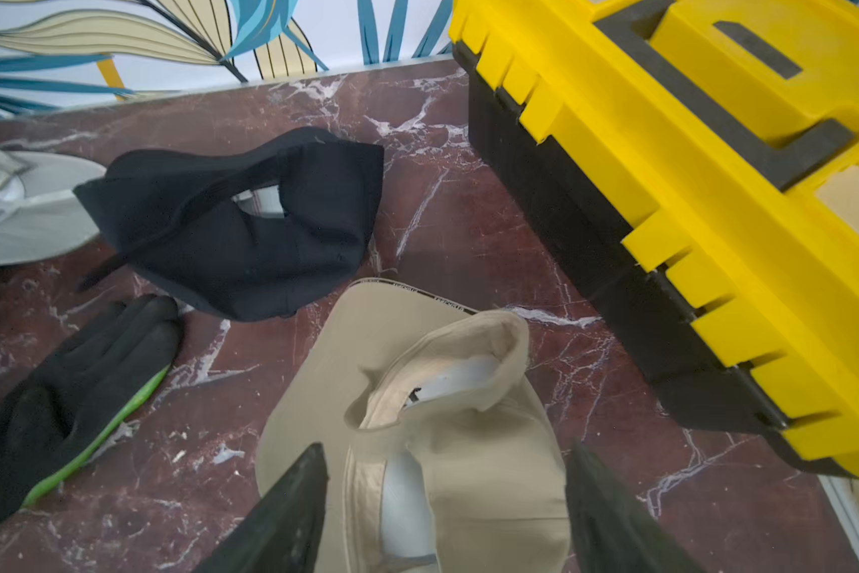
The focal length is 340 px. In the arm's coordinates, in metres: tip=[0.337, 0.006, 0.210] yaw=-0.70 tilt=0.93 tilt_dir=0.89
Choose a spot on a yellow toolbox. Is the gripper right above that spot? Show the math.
Yellow toolbox: at (701, 115)
Going straight down, the gripper lands at: (451, 454)
Gap right in the image: about 0.124 m
Gap up in the image: about 0.140 m
Image right, in the arm's axes = (cos(yaw), sin(yaw)) = (cos(-0.70), sin(-0.70)) = (0.765, -0.644)
Image up, in the arm's axes = (-sin(yaw), cos(yaw)) = (0.644, 0.765)
Move = gap right * image right + gap up * image up = 0.124 * (0.765, -0.644) + 0.140 * (0.644, 0.765) = (0.185, 0.027) m
Goal = tip + move = (0.337, 0.006) + (0.185, 0.027) = (0.522, 0.033) m
Length of the move = sqrt(0.185^2 + 0.027^2) = 0.187 m
Lined up (within 0.02 m)? 0.187 >= 0.02, so no
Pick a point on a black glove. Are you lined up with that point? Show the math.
Black glove: at (103, 373)
Going straight down, the gripper lands at: (451, 454)
Gap right in the image: about -0.291 m
Gap up in the image: about 0.053 m
Image right, in the arm's axes = (cos(yaw), sin(yaw)) = (cos(-0.70), sin(-0.70)) = (0.765, -0.644)
Image up, in the arm's axes = (-sin(yaw), cos(yaw)) = (0.644, 0.765)
Move = gap right * image right + gap up * image up = -0.291 * (0.765, -0.644) + 0.053 * (0.644, 0.765) = (-0.188, 0.228) m
Goal = tip + move = (0.337, 0.006) + (-0.188, 0.228) = (0.149, 0.234) m
Length of the move = sqrt((-0.188)^2 + 0.228^2) = 0.296 m
Lined up (within 0.02 m)? 0.296 >= 0.02, so no
